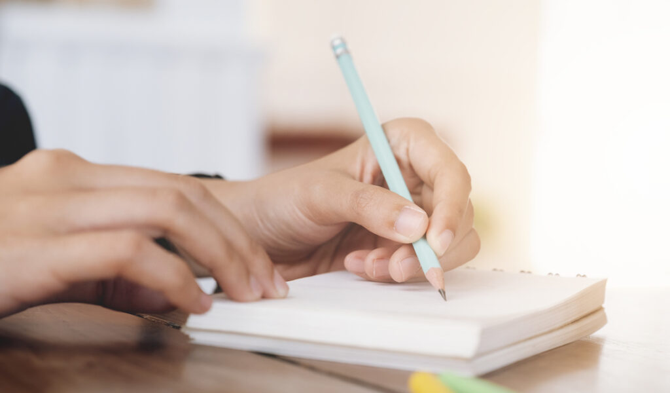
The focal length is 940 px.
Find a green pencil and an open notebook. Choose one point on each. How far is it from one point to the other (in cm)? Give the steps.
Green pencil: at (385, 158), depth ≈ 52.6 cm
Open notebook: at (411, 318), depth ≈ 38.9 cm
Difference across the image ≈ 7.2 cm
Depth difference = 52.6 − 38.9 = 13.7 cm
Straight-line distance = √(difference across the image² + depth difference²) = √(7.2² + 13.7²) = 15.5 cm
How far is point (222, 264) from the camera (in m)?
0.425
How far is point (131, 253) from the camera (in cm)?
39.7
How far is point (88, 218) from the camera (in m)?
0.406
